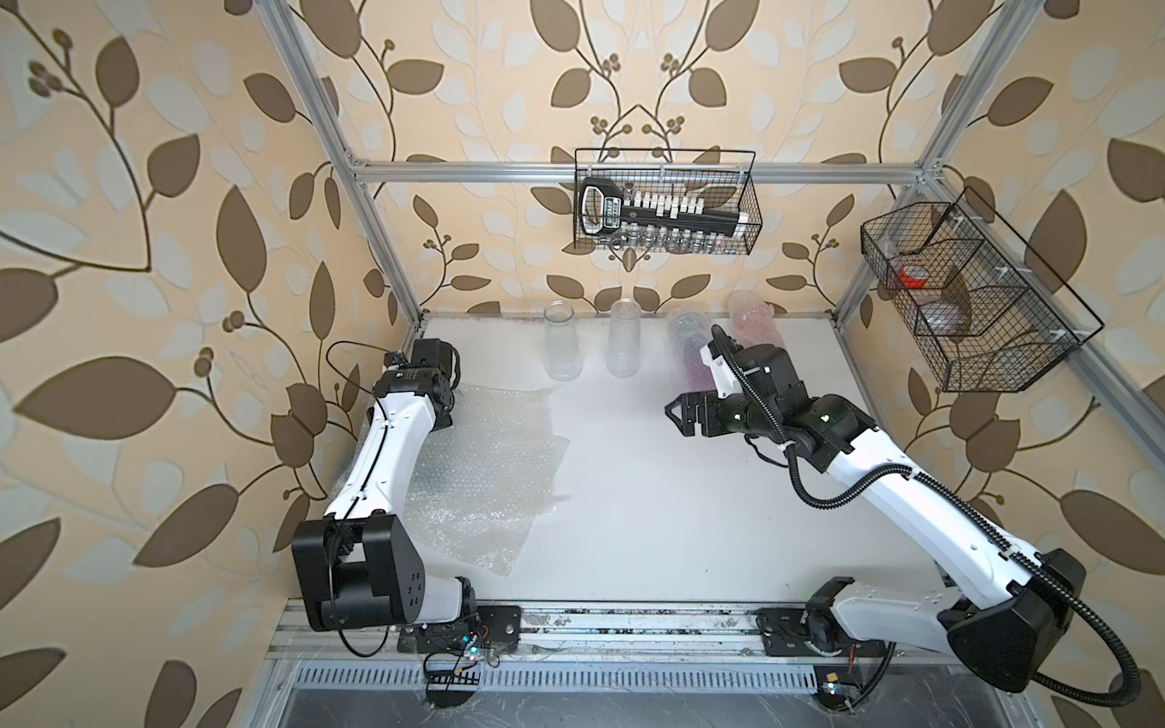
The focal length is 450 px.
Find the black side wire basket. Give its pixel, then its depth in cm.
(960, 280), 81.6 cm
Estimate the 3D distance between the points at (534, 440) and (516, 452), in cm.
4.7
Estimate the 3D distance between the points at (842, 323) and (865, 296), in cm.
10.4
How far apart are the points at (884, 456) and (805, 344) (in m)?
0.70
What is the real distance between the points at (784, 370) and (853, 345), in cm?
81.5
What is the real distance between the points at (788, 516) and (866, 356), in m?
0.56
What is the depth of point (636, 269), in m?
1.15
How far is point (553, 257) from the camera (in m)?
1.12
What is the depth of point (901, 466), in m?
0.46
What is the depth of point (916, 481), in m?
0.46
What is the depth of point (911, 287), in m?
0.84
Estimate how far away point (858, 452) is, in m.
0.48
